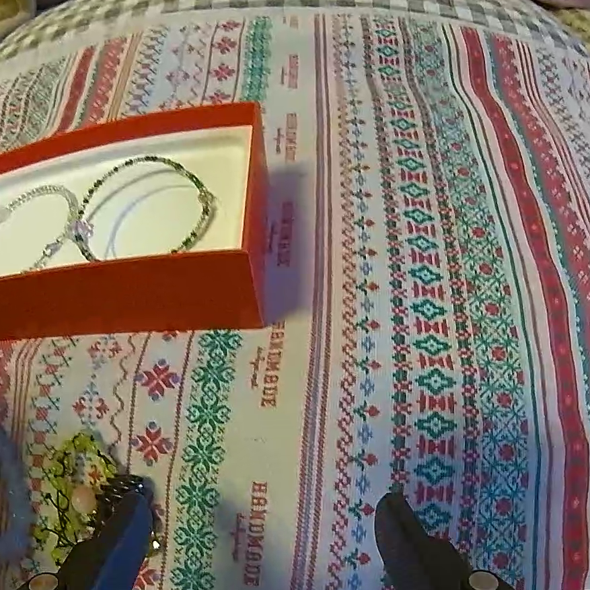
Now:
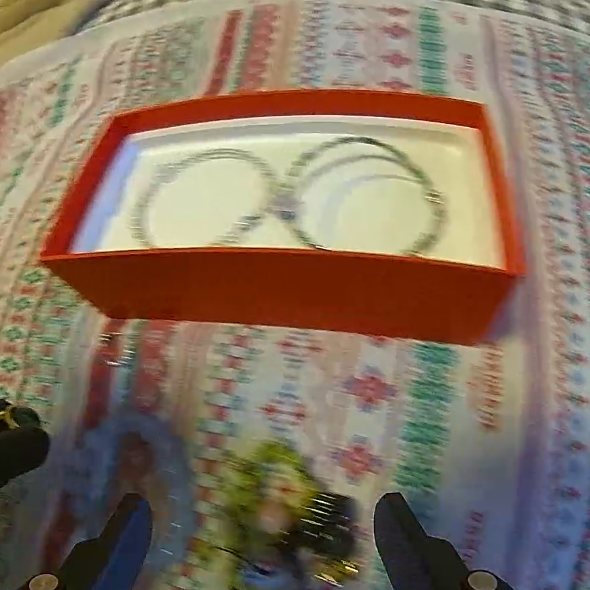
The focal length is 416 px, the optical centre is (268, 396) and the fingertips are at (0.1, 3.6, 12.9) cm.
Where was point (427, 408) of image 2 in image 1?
[210, 391]
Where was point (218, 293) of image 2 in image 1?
[36, 312]
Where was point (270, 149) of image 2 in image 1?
[79, 180]
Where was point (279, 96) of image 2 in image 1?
[85, 131]
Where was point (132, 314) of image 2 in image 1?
out of view
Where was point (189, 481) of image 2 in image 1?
[25, 475]
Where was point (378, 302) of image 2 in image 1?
[151, 300]
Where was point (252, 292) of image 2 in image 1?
[58, 307]
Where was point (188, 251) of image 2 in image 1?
[2, 279]
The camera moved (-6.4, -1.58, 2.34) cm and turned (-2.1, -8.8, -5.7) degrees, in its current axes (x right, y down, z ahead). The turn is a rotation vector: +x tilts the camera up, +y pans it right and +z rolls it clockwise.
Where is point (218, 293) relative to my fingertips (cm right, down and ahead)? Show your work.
Match in image 1: (36, 312)
Lens distortion: too large to triangulate
Estimated depth ≈ 16.8 cm
Right of the camera ≈ -2.1 cm
Down from the camera ≈ -4.3 cm
From the fingertips = (right, down, depth) - fingertips = (-2.1, -4.3, 16.8) - (0.1, 3.6, 12.9) = (-2.2, -7.9, 3.9) cm
Between the fingers? no
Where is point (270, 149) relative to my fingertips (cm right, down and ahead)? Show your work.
Match in image 1: (79, 180)
Lens distortion: too large to triangulate
Estimated depth ≈ 17.3 cm
Right of the camera ≈ 0.1 cm
Down from the camera ≈ -11.7 cm
From the fingertips = (right, down, depth) - fingertips = (0.1, -11.7, 17.3) - (0.1, 3.6, 12.9) = (0.0, -15.3, 4.4) cm
Between the fingers? no
